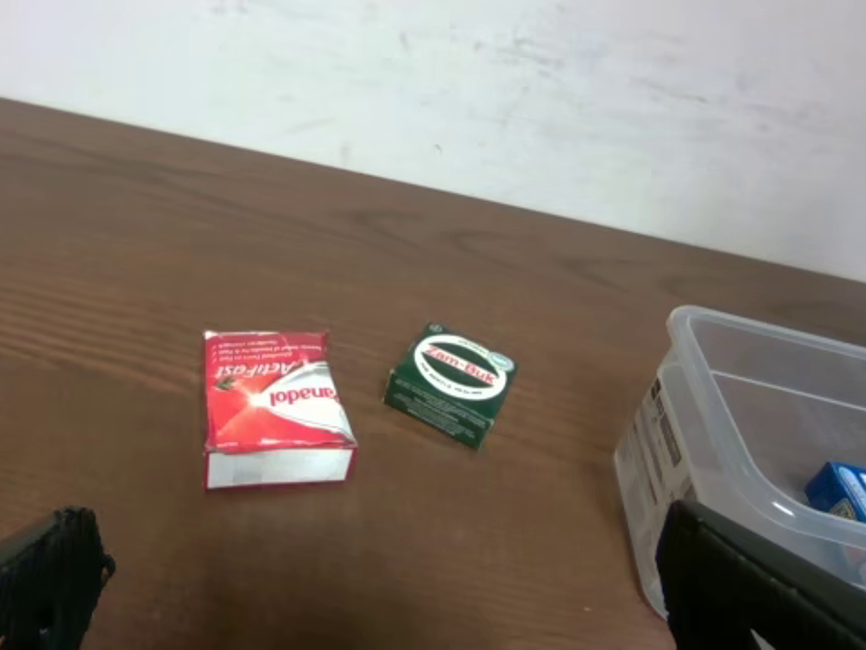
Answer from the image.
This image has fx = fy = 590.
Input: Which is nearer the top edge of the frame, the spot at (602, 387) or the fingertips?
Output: the spot at (602, 387)
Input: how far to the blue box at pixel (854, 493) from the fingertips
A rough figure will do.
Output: around 0.33 m
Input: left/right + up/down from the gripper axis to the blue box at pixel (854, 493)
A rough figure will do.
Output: 0.26 m right, then 0.14 m down
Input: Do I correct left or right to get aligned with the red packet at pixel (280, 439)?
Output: left
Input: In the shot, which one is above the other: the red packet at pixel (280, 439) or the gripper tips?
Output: the red packet at pixel (280, 439)
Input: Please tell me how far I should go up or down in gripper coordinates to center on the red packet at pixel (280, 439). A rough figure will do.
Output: 0.09 m down
